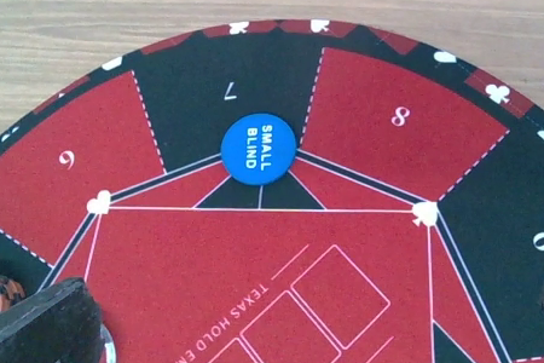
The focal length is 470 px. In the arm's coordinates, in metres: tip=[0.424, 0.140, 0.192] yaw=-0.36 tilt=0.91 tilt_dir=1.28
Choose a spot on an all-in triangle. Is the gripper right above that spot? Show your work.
All-in triangle: at (336, 191)
Going straight down, the gripper lands at: (354, 341)
Gap right in the image ≈ -0.007 m
Gap up in the image ≈ 0.084 m
Image right, in the arm's axes = (cos(yaw), sin(yaw)) = (cos(-0.36), sin(-0.36)) = (0.936, -0.352)
Image up, in the arm's axes = (-sin(yaw), cos(yaw)) = (0.352, 0.936)
Move = gap right * image right + gap up * image up = -0.007 * (0.936, -0.352) + 0.084 * (0.352, 0.936) = (0.023, 0.081) m
New position = tip + move = (0.424, 0.140) + (0.023, 0.081) = (0.447, 0.221) m
Length of the move = sqrt(0.023^2 + 0.081^2) = 0.084 m
Lined up (within 0.02 m)? 0.084 >= 0.02, so no
